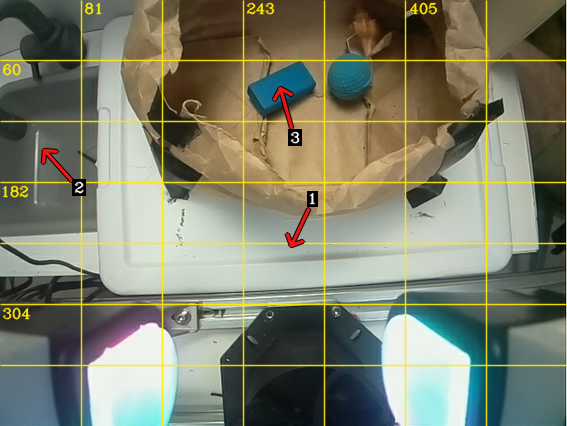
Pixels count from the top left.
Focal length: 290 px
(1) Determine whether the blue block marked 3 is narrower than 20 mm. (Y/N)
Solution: N
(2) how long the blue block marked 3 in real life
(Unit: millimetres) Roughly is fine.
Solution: 63
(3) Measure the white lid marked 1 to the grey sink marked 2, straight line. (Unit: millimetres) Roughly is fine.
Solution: 283
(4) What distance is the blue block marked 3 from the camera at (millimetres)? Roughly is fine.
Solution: 274
